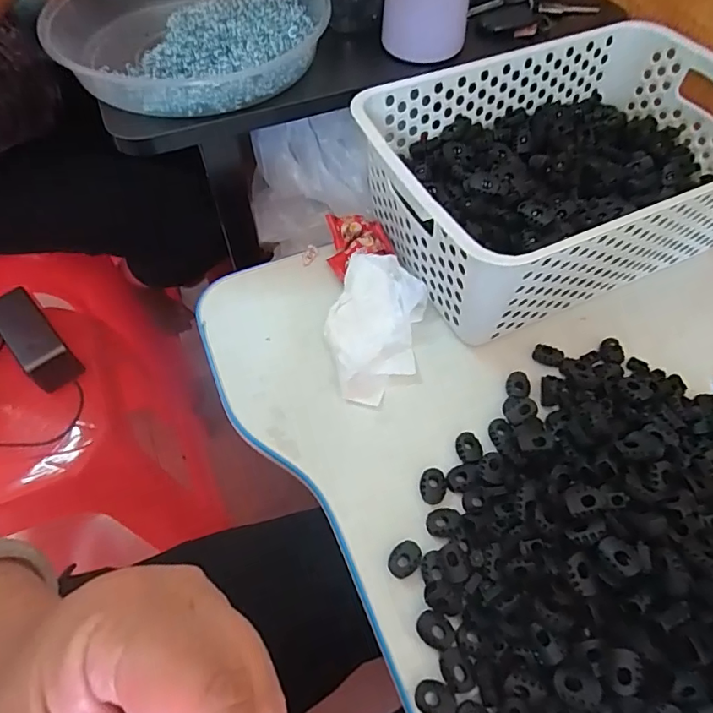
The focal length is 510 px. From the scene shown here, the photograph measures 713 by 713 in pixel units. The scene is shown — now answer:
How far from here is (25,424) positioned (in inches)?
25.12

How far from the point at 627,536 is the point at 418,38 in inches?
17.14

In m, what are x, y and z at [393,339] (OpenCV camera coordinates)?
(0.029, -0.014, 0.409)

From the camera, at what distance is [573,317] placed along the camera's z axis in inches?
16.77

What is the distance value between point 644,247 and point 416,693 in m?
0.34

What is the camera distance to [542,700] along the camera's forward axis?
0.26m

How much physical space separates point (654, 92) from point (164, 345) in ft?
2.74

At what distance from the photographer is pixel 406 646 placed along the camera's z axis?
29.0cm

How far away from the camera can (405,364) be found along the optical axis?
1.298 feet

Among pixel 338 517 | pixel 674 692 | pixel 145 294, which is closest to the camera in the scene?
pixel 674 692

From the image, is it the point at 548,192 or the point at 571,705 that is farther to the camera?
the point at 548,192

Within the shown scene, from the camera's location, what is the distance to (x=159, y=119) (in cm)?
41.6

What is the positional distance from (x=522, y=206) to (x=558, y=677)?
0.997 ft

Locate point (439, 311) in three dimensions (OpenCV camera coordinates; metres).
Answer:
(0.068, -0.037, 0.420)

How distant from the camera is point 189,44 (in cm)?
40.9

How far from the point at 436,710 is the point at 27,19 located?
0.87 metres

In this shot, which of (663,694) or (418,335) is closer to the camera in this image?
(663,694)

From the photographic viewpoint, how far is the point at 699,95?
47.4cm

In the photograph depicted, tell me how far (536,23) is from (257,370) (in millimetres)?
430

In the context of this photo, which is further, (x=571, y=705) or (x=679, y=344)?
(x=679, y=344)

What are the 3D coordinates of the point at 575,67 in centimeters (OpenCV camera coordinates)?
(21.0, -27.7, 49.1)

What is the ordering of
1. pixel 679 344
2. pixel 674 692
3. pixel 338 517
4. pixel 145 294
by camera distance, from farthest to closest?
1. pixel 145 294
2. pixel 679 344
3. pixel 338 517
4. pixel 674 692

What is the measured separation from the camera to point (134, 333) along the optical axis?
2.850 feet
